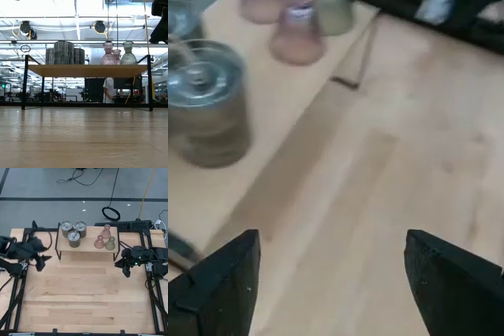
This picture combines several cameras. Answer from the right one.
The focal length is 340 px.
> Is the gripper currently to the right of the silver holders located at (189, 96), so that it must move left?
Yep.
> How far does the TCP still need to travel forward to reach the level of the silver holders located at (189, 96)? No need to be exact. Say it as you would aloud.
Seventeen centimetres.
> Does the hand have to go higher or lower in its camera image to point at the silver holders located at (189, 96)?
Up.
